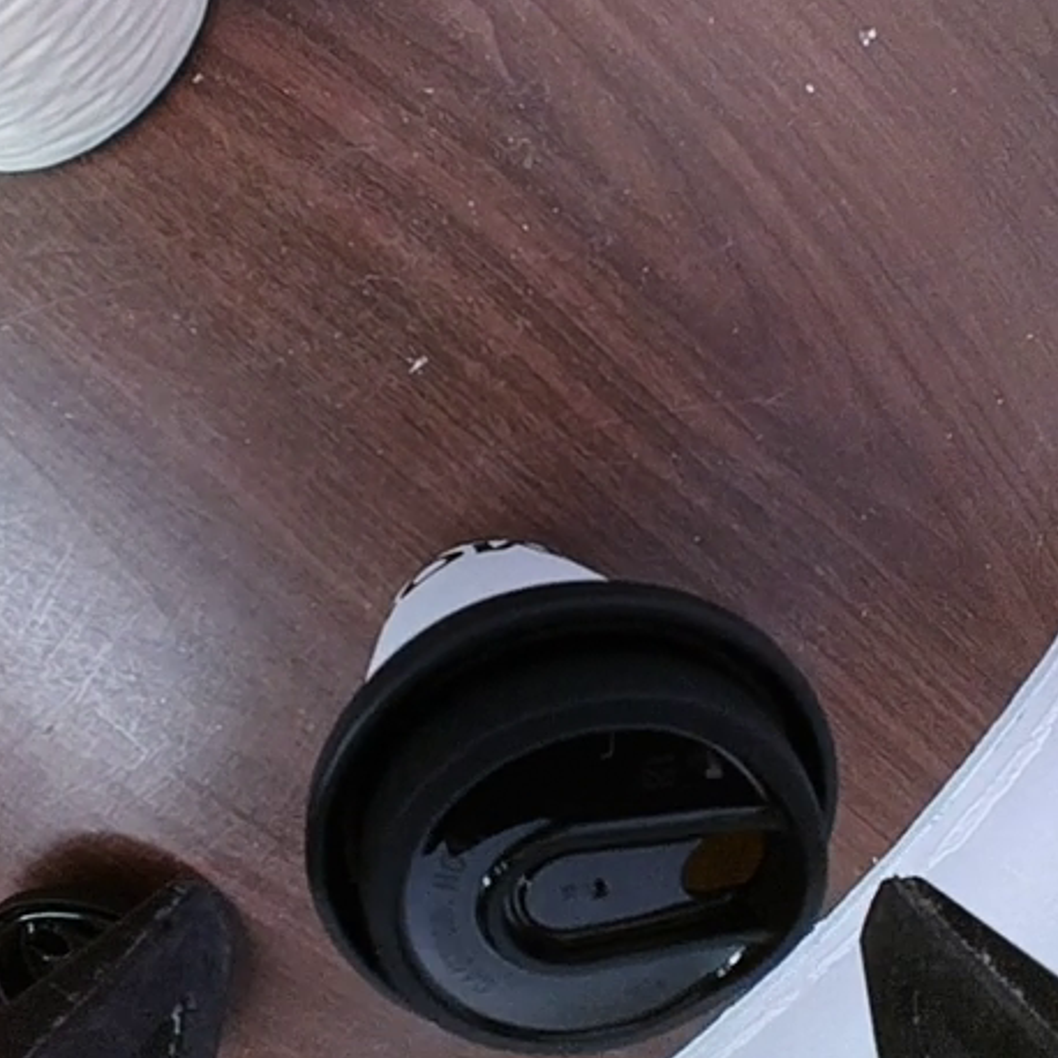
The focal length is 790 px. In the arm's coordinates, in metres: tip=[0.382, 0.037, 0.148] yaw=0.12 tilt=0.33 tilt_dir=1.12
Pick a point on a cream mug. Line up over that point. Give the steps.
Cream mug: at (10, 72)
Spot straight below the gripper: (530, 895)
Gap right in the image ≈ -0.103 m
Gap up in the image ≈ 0.149 m
Image right, in the arm's axes = (cos(yaw), sin(yaw)) = (cos(0.12), sin(0.12)) = (0.993, 0.120)
Image up, in the arm's axes = (-sin(yaw), cos(yaw)) = (-0.120, 0.993)
Move = gap right * image right + gap up * image up = -0.103 * (0.993, 0.120) + 0.149 * (-0.120, 0.993) = (-0.120, 0.136) m
New position = tip + move = (0.382, 0.037) + (-0.120, 0.136) = (0.262, 0.173) m
Distance to move = sqrt((-0.120)^2 + 0.136^2) = 0.181 m
Lined up to begin with (within 0.02 m)? 0.181 >= 0.02, so no
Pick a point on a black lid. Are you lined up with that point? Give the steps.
Black lid: at (571, 816)
Spot straight below the gripper: (530, 895)
Gap right in the image ≈ 0.006 m
Gap up in the image ≈ 0.012 m
Image right, in the arm's axes = (cos(yaw), sin(yaw)) = (cos(0.12), sin(0.12)) = (0.993, 0.120)
Image up, in the arm's axes = (-sin(yaw), cos(yaw)) = (-0.120, 0.993)
Move = gap right * image right + gap up * image up = 0.006 * (0.993, 0.120) + 0.012 * (-0.120, 0.993) = (0.005, 0.013) m
New position = tip + move = (0.382, 0.037) + (0.005, 0.013) = (0.387, 0.050) m
Distance to move = sqrt(0.005^2 + 0.013^2) = 0.014 m
Lined up (within 0.02 m)? 0.014 < 0.02, so yes
